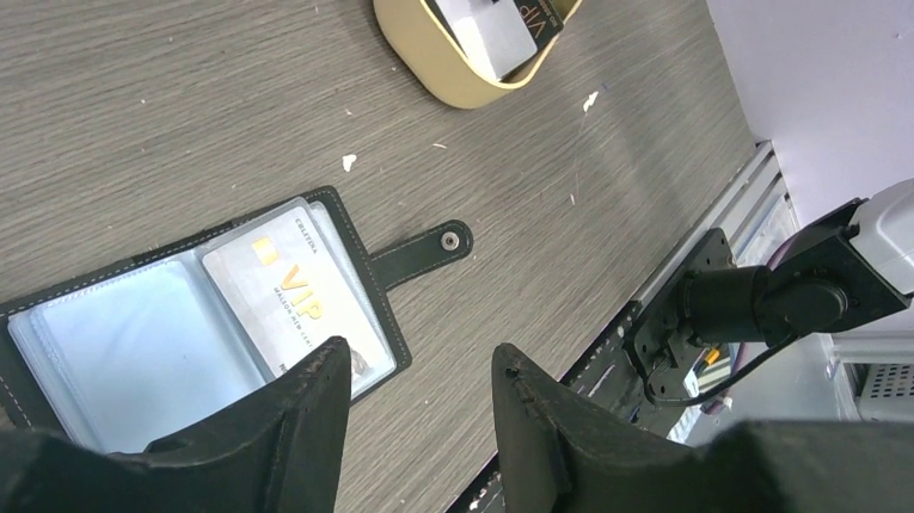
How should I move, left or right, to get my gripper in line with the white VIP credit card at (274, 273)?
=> Hmm, left.
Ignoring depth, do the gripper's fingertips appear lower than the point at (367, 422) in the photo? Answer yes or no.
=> No.
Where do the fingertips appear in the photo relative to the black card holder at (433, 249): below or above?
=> In the photo, the fingertips are below the black card holder at (433, 249).
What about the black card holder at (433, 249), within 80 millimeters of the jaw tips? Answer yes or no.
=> No.
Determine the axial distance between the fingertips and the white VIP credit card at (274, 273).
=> 7.2 centimeters forward.
